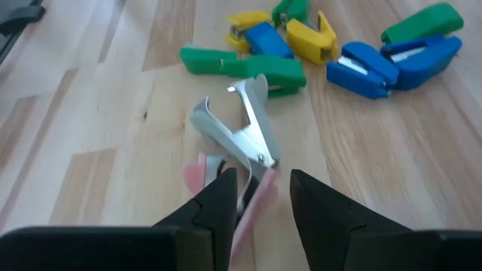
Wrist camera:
Q1. Quick one: in the image, is the blue stapler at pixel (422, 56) down or up from the silver stapler remover?
A1. up

Q2. Looking at the picture, would you say the silver stapler remover is left or right of the blue stapler?
A2. left

Q3. Determine whether a 0.1 m forward translation of the gripper moves the fingertips beyond the point level with the blue stapler.
A3. yes

